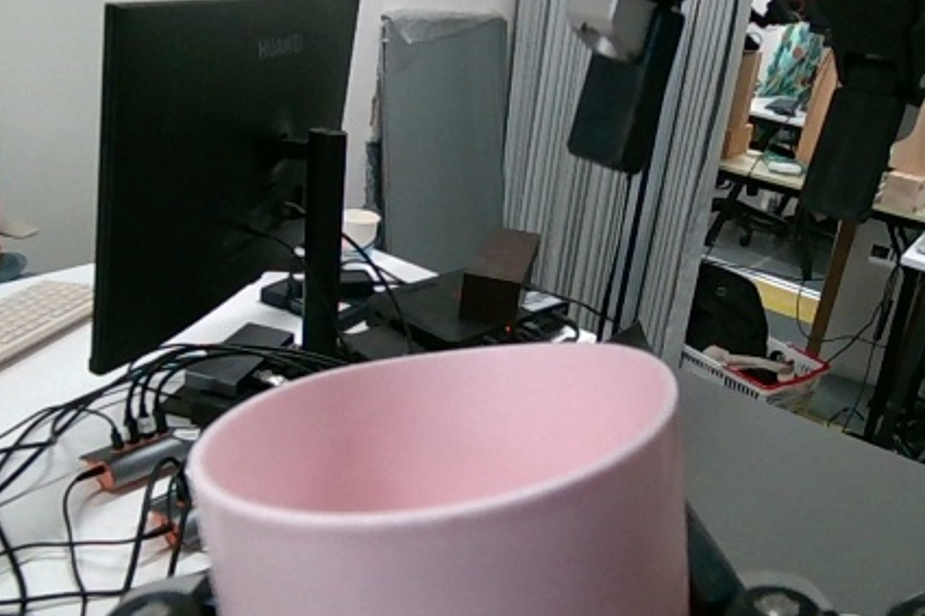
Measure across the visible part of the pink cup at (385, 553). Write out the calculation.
Actual size ≈ 5.8 cm
Edge pixels: (213, 559), (685, 543)
Size in pixels = √((685 − 213)² + (559 − 543)²) = 472 px
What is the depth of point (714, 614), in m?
0.118
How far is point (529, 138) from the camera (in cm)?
267.1
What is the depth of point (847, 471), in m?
1.032
